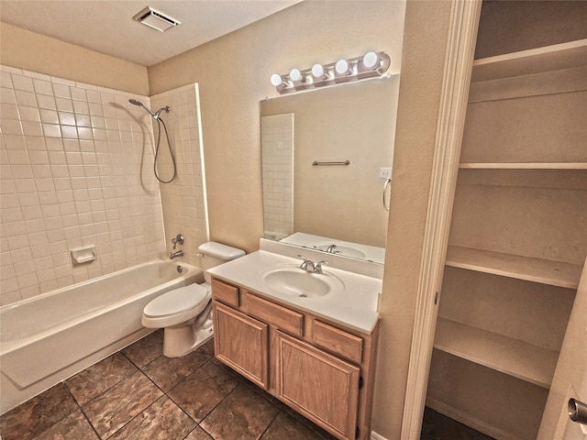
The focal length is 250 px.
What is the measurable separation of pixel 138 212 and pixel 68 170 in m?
0.65

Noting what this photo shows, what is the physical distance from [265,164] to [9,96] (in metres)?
1.86

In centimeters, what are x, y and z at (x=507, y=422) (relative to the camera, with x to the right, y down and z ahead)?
(111, 105, 129)

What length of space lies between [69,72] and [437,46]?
2.62 metres

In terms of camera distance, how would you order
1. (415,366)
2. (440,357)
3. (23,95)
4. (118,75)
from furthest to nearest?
(118,75), (23,95), (440,357), (415,366)

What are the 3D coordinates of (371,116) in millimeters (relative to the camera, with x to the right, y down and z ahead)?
(424, -565, 1359)

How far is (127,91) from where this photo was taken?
2324 millimetres

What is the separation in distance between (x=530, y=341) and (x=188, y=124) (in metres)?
2.67

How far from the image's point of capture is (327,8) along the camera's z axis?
1.38 meters

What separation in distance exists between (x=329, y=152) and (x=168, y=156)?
174 cm

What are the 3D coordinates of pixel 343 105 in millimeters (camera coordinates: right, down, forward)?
(287, -657, 1429)

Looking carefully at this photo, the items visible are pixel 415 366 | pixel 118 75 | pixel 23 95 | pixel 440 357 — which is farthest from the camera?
pixel 118 75

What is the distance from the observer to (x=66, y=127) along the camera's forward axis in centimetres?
202

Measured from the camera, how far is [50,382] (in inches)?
64.4

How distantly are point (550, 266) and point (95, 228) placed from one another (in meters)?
3.11

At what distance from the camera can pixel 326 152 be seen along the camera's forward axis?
1.54 metres

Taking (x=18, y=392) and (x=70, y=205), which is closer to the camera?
(x=18, y=392)

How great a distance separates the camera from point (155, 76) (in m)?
2.37

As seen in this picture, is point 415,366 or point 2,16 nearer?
point 415,366

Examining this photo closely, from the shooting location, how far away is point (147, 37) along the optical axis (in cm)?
184

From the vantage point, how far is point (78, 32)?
1794mm

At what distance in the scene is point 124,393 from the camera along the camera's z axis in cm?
159

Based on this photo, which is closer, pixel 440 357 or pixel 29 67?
pixel 440 357
